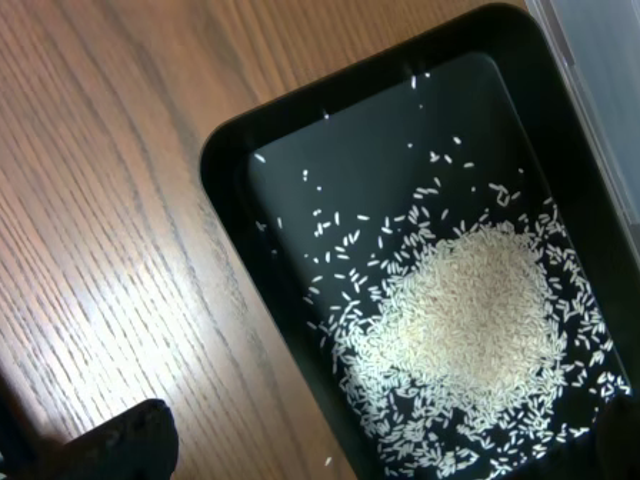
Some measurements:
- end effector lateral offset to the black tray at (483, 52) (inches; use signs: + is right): 2
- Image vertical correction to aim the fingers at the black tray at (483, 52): up
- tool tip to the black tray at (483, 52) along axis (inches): 9
